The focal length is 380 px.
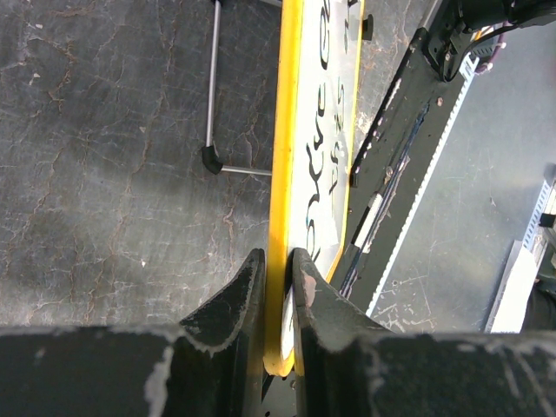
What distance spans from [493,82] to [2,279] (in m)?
0.653

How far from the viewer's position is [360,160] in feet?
1.406

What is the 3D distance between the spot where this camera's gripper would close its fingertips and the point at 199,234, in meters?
0.191

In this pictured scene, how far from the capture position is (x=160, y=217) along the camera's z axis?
12.07 inches

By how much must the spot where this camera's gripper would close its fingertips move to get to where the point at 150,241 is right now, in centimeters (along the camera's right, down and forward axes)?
(-10.3, 0.7, 15.6)

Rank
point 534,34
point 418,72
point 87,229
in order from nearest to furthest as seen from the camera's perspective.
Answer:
point 87,229
point 418,72
point 534,34

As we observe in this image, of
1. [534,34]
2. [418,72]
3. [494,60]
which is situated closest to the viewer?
[418,72]

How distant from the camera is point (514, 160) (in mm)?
641

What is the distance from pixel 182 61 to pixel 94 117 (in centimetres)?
8.2

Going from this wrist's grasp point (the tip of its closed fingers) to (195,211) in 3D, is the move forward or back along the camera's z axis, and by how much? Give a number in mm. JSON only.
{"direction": "forward", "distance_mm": 174}

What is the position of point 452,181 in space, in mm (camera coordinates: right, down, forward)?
(252, -40, 538)

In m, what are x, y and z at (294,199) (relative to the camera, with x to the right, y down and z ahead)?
(0.005, -0.003, 0.128)

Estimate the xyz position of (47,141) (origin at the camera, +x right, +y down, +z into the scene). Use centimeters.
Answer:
(-15.7, -4.6, 25.6)

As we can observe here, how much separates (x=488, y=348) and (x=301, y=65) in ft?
0.345

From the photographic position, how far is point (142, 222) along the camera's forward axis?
29.9cm

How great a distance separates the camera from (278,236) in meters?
0.124

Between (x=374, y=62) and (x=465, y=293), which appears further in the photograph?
(x=465, y=293)

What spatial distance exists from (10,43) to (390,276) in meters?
0.445

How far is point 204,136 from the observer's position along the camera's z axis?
319 millimetres

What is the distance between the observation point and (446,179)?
530 millimetres

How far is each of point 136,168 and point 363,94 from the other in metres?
0.259

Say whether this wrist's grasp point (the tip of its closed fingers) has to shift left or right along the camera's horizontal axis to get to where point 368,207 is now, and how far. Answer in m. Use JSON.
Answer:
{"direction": "right", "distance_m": 0.108}

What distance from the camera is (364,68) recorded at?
41.3cm

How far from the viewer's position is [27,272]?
0.259 meters

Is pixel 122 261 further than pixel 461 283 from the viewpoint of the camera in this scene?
No

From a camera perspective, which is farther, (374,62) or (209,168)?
(374,62)

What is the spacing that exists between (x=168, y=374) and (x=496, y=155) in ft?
2.239
